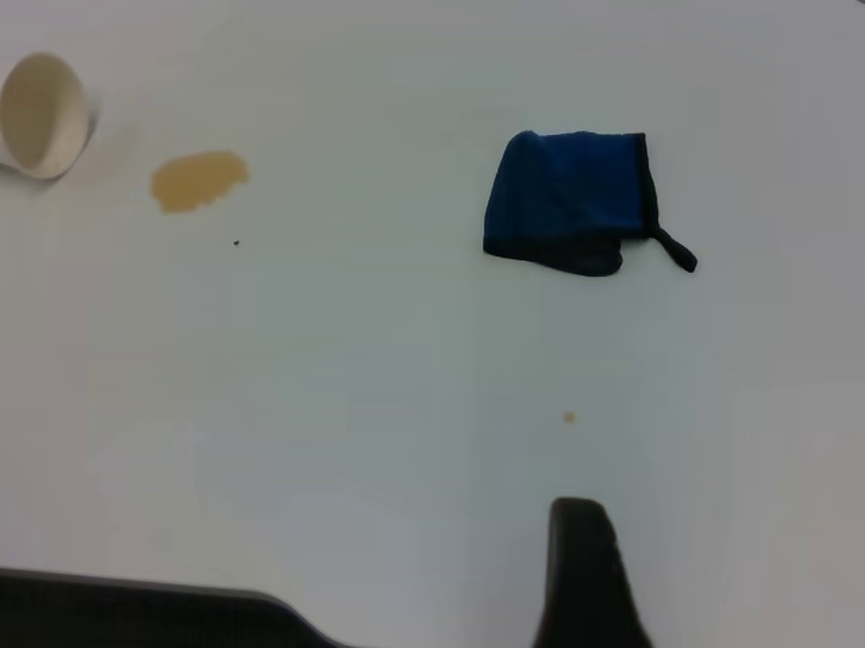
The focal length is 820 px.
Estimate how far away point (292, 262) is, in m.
0.582
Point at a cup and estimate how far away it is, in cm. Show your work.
Location: (43, 116)
Edges: (48, 53), (48, 178)
Apparent size = 178 − 53 = 125 px
True size ≈ 9.1 cm
Distance from the camera = focal length × true size ÷ apparent size = 820 × 9.1 ÷ 125 = 59.7 cm
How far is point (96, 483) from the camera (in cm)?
49.2
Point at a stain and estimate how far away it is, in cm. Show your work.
Location: (199, 178)
Edges: (152, 195), (246, 163)
Apparent size = √((246 − 152)² + (195 − 163)²) = 99 px
True size ≈ 7.4 cm
Distance from the camera = focal length × true size ÷ apparent size = 820 × 7.4 ÷ 99 = 61.3 cm
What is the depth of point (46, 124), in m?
0.640
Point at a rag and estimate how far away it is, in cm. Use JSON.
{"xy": [566, 201], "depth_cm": 59.9}
